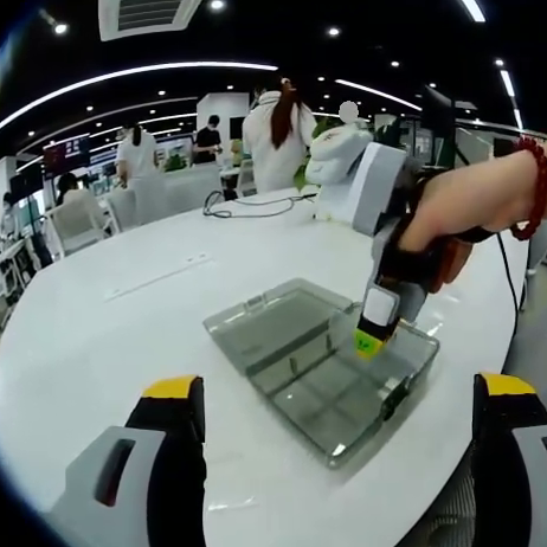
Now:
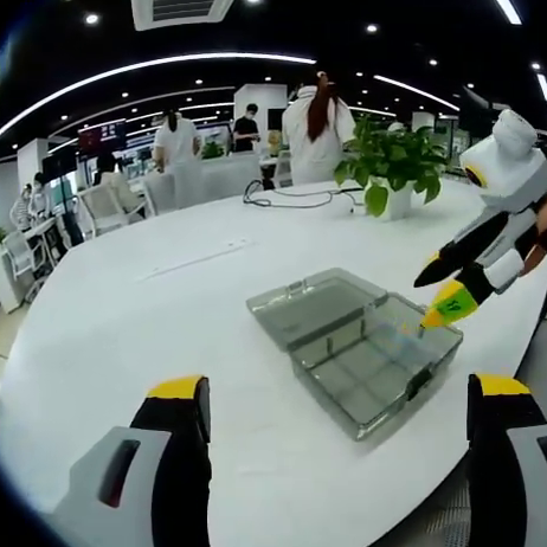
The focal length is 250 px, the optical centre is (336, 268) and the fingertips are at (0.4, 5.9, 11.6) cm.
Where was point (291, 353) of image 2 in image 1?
[251, 378]
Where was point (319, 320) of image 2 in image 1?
[281, 338]
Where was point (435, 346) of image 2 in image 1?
[410, 356]
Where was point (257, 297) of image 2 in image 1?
[214, 317]
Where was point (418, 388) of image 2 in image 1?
[395, 407]
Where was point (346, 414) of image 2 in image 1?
[314, 444]
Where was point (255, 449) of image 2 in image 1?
[224, 484]
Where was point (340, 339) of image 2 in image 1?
[304, 357]
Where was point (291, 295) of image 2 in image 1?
[251, 312]
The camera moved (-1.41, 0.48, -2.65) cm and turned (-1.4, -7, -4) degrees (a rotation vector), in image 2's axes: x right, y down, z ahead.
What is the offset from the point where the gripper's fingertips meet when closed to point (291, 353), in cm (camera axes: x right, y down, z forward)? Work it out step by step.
Match in image 1: (251, 378)
Lens distortion: too large to triangulate
Depth by eye ≈ 23.3 cm
Right of the camera ≈ -4.4 cm
Down from the camera ≈ 8.3 cm
From the fingertips = (right, down, depth) − fingertips = (-4.4, 8.3, 23.3) − (0.4, 5.9, 11.6) = (-4.8, 2.4, 11.7) cm
If I closed now, would that point be between the fingertips? no
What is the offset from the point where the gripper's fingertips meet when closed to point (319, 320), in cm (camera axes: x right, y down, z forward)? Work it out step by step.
Match in image 1: (281, 338)
Lens distortion: too large to triangulate
Depth by eye ≈ 29.9 cm
Right of the camera = (x − centre x) × depth / focal length = (319 − 336) × 29.9 / 250 = -2.0 cm
Down from the camera = (y − centre y) × depth / focal length = (320 − 268) × 29.9 / 250 = 6.2 cm
From the fingertips = (right, down, depth) − fingertips = (-2.0, 6.2, 29.9) − (0.4, 5.9, 11.6) = (-2.4, 0.3, 18.3) cm
If I closed now, would that point be between the fingertips? no
